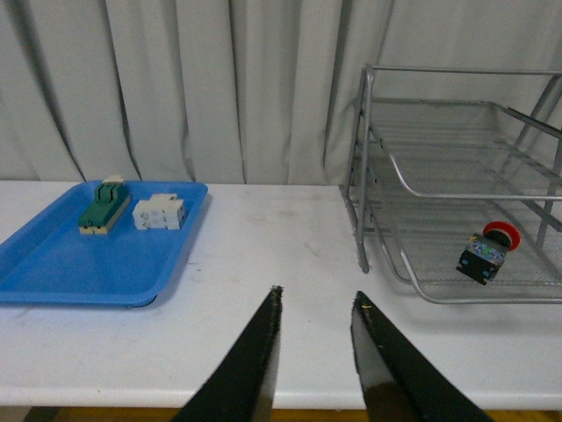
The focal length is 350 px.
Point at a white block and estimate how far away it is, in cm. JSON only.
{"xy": [158, 212], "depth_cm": 57.9}
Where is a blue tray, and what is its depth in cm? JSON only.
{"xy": [96, 245], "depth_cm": 55.0}
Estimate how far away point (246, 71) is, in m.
0.599
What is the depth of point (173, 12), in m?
0.561
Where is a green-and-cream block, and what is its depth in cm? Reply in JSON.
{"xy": [103, 208], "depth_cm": 59.4}
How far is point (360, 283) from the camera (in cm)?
49.2
